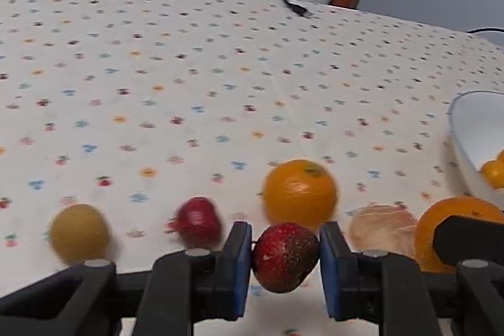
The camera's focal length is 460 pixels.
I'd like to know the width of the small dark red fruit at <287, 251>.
~0.7 in

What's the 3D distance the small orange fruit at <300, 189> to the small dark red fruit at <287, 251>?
~3.7 in

